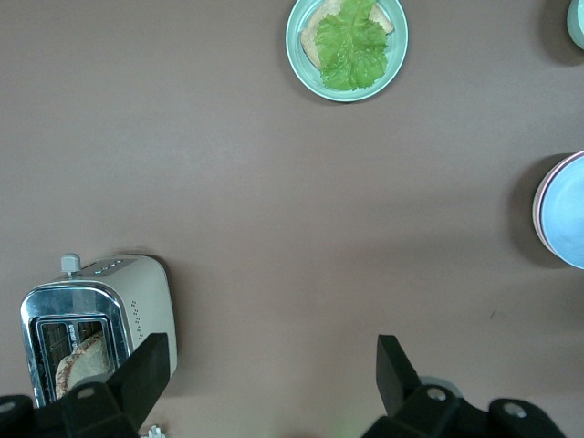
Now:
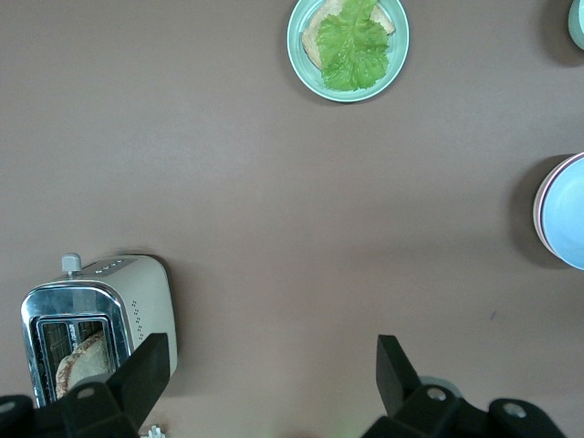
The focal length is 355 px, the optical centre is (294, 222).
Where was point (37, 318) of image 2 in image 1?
[37, 319]
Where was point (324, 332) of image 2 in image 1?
[324, 332]
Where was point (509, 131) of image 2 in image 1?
[508, 131]
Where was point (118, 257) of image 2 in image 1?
[117, 258]
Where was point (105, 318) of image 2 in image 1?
[104, 318]
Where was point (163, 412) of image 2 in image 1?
[163, 412]
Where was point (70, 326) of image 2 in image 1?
[70, 326]
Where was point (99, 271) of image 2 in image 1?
[98, 271]
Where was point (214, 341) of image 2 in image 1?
[214, 341]
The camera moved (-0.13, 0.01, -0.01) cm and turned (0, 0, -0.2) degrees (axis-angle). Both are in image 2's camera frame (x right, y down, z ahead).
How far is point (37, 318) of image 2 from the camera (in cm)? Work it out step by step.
Same point in image 1: (37, 319)
Lens distortion: small
With the camera's turn undone = (37, 319) rotated by (0, 0, 0.2) degrees = (37, 318)
Disparity in x = 37 − 37 = 0 px, too small to triangulate
Estimated depth ≈ 49.9 cm
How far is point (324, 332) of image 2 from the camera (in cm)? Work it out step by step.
Same point in image 1: (324, 332)
Lens distortion: small
With the camera's turn undone = (324, 332) rotated by (0, 0, 0.2) degrees = (324, 332)
Disparity in x = 324 − 324 = 0 px, too small to triangulate
Estimated depth ≈ 66.8 cm
